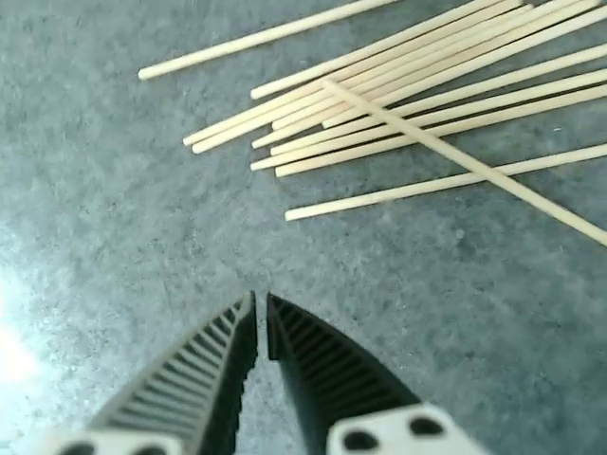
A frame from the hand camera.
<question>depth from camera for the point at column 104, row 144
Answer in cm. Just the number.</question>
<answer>25.2</answer>
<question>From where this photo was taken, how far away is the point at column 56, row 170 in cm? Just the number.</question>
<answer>25.6</answer>
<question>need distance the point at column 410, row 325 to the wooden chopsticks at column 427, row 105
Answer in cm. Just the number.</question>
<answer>11.7</answer>
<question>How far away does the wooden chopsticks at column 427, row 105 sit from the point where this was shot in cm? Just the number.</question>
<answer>22.6</answer>
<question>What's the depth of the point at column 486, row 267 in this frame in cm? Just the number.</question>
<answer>22.3</answer>
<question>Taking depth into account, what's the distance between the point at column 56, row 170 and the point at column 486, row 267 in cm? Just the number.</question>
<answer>25.0</answer>
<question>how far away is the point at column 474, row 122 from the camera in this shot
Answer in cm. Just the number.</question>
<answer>22.2</answer>
